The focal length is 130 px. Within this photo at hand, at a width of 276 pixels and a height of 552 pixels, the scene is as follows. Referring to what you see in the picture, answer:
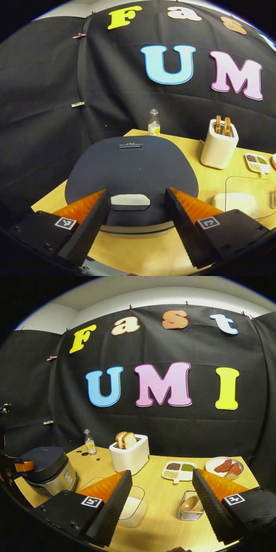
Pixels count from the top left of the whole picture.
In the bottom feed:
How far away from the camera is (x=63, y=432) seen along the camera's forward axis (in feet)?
3.67

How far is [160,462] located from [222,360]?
0.86 m

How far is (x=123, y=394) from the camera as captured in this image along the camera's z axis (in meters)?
0.89

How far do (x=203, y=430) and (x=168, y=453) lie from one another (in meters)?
0.32

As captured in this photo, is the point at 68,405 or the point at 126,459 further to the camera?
the point at 68,405

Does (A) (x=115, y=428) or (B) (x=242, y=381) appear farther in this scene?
(A) (x=115, y=428)

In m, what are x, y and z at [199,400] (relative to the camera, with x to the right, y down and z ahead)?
(0.397, -0.107, 0.712)

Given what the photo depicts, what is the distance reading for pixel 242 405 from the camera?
0.60 m

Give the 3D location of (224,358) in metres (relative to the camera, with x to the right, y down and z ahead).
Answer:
(0.563, -0.443, 0.596)

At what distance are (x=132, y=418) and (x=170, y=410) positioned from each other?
0.28m

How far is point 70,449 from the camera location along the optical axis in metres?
1.15

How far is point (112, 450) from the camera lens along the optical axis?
21.61 inches

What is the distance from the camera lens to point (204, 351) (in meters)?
0.64

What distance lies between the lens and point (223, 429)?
681mm

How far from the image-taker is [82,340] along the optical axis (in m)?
0.91

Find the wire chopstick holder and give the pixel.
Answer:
[189,510]

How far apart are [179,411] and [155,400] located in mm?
187

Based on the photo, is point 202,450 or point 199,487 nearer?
point 199,487
